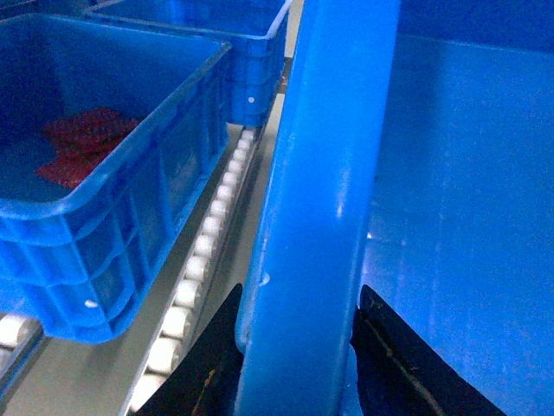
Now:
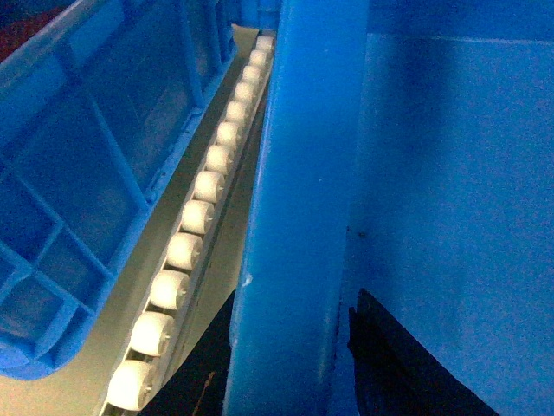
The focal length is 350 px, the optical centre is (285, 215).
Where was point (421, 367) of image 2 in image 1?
on the gripper
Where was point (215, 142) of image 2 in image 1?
[214, 207]
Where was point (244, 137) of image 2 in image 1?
[235, 204]
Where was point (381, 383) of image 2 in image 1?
on the gripper
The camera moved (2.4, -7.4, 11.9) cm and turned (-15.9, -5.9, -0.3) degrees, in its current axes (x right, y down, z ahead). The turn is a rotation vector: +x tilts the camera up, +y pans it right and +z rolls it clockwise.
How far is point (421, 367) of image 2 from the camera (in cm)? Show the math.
Same point in image 1: it moves with the camera, so can't triangulate
Depth by eye ≈ 6.9 cm
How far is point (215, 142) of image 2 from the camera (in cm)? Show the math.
Same point in image 1: (214, 207)
Lens distortion: small
Corrected for the turn = (214, 207) rotated by (15.9, 5.9, 0.3) degrees = (249, 107)
Disparity in y = 107 - 142 = -35 px
Pixels from centre = 107 - 215 = -108 px
Depth = (focal length × move down - pixels from centre × move ahead) / disparity = (350 × (-7.4) - (-108) × 11.9) / (-35) = (-2590 - (-1285.2)) / (-35) = -1304.8 / (-35) = 37.3 cm
